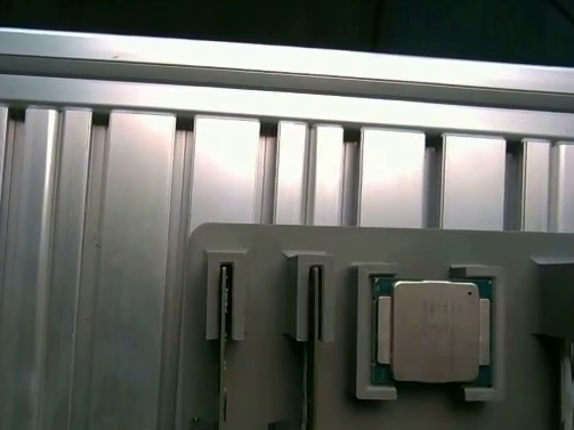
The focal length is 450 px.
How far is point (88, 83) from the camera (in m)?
0.213
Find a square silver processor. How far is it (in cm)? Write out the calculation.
Position in the image: (434, 311)
Opposite edges: (435, 281), (435, 382)
Size in pixels = 382 - 281 = 101 px
Physical size ≈ 4.3 cm
Distance = focal length · physical size / size in pixels = 450 · 4.3 / 101 = 19.2 cm
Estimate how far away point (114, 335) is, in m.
0.209
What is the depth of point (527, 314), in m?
0.205
